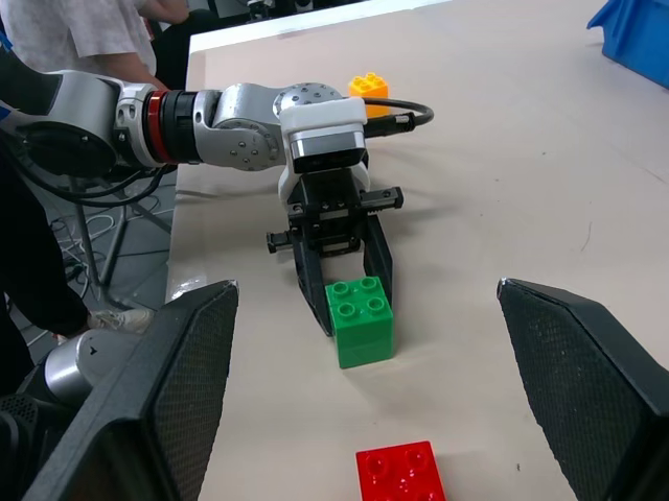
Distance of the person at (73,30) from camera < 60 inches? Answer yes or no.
Yes.
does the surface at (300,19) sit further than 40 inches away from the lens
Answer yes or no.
No.
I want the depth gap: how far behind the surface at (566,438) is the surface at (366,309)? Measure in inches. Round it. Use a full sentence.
Relative to the camera, the surface at (366,309) is deeper than the surface at (566,438) by 6 inches.
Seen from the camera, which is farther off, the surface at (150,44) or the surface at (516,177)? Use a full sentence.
Of the two, the surface at (150,44) and the surface at (516,177), the farther is the surface at (150,44).
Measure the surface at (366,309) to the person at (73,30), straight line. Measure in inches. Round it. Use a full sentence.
The direct distance between the surface at (366,309) and the person at (73,30) works out to 39 inches.
